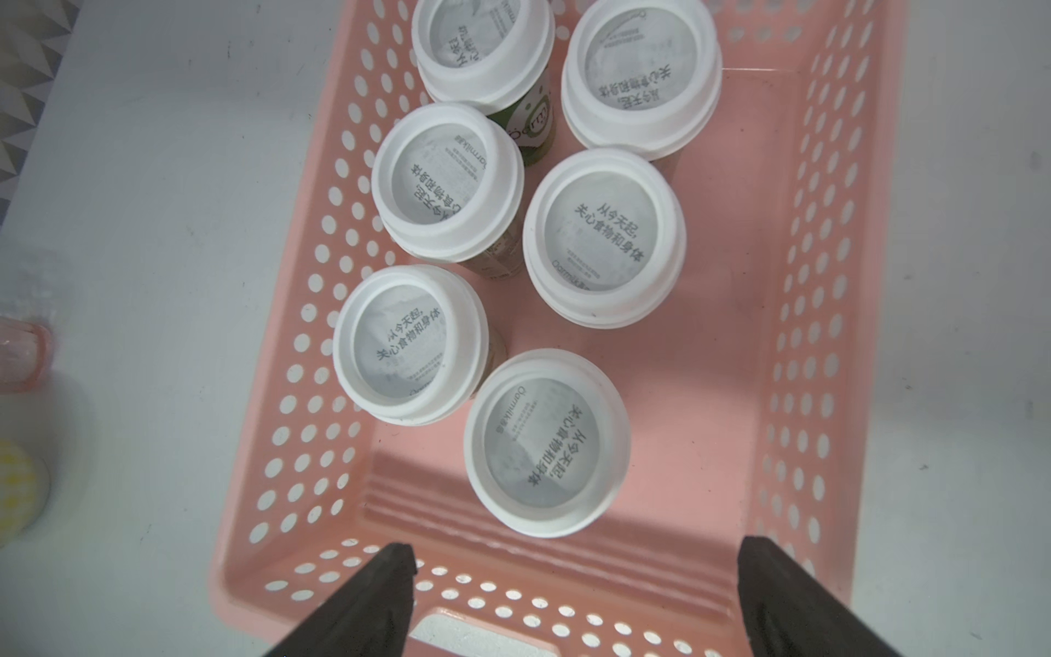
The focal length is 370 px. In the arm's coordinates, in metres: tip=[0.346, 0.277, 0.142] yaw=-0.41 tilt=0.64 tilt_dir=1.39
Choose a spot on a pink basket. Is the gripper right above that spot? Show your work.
Pink basket: pixel (824, 283)
Where the gripper would land: (585, 505)
Gap right in the picture ≈ 0.107 m
Gap up in the picture ≈ 0.088 m
Picture right, in the arm's axes = (cos(yaw), sin(yaw)) = (cos(-0.41), sin(-0.41)) = (0.917, -0.399)
Picture up, in the arm's axes = (-sin(yaw), cos(yaw)) = (0.399, 0.917)
Move = gap right × picture right + gap up × picture up = 0.107 × (0.917, -0.399) + 0.088 × (0.399, 0.917) = (0.133, 0.038) m
Target = tip + move = (0.346, 0.277) + (0.133, 0.038) = (0.479, 0.315) m
Distance to move = √(0.133² + 0.038²) = 0.138 m
Lined up (within 0.02 m)? 0.138 ≥ 0.02, so no
